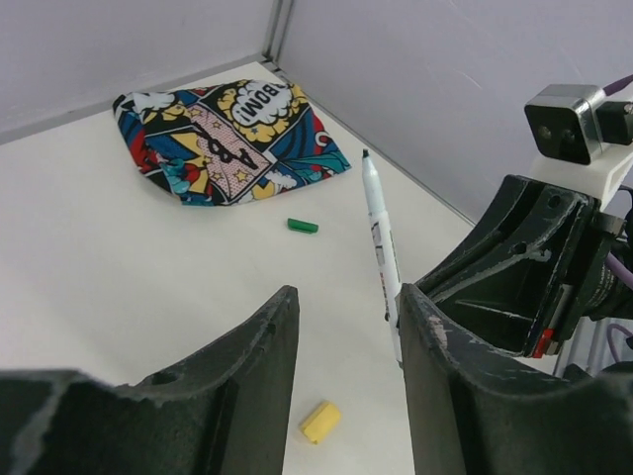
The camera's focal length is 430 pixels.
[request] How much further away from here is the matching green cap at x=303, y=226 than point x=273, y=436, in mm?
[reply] 477mm
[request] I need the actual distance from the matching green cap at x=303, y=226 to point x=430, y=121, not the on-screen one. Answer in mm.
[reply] 334mm
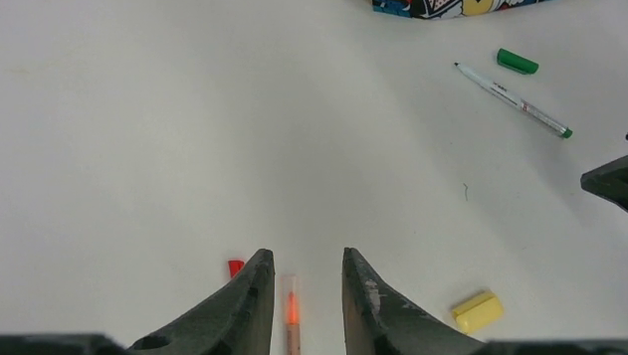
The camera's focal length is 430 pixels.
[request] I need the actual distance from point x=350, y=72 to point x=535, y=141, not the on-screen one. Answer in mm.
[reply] 192mm
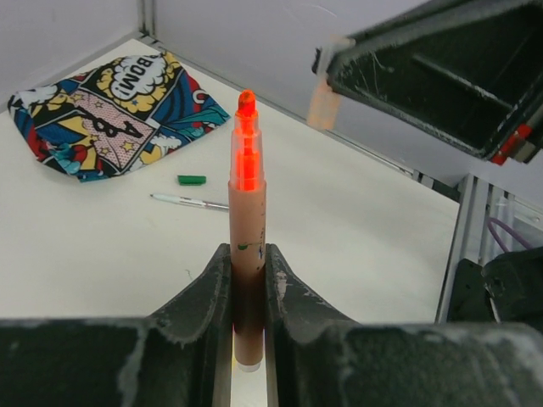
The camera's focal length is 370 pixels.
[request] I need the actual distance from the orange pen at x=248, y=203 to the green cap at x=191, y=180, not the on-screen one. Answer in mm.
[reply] 448mm
